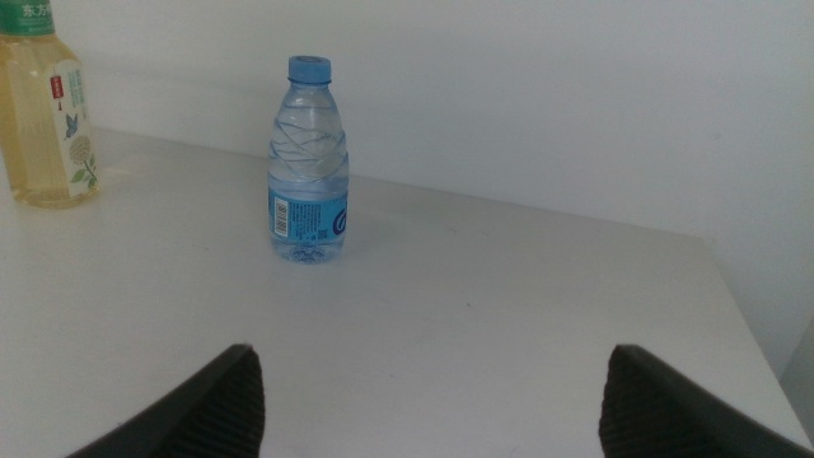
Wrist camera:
How much is the width of the bottle at (307, 152)?
[A] 0.06 meters
[B] 0.03 meters
-> A
What's the distance from my viewpoint to the bottle at (307, 152)?
[A] 0.44 meters
[B] 1.85 meters
[C] 0.90 meters
-> A
Could you tell me how long the bottle at (307, 152) is in the real world?
[A] 0.16 meters
[B] 0.73 meters
[C] 1.54 meters
[D] 0.35 meters
-> A
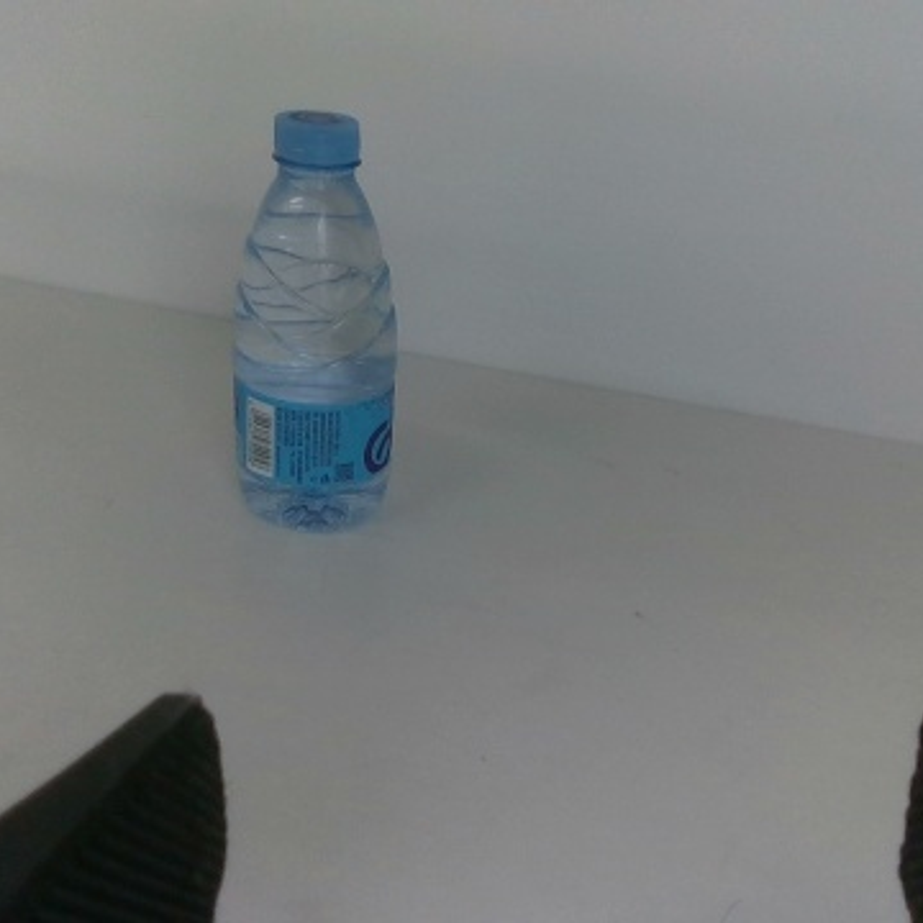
What's the distance from my viewpoint to the bottle?
[A] 1.54 meters
[B] 0.23 meters
[C] 0.82 meters
[D] 0.44 meters
-> D
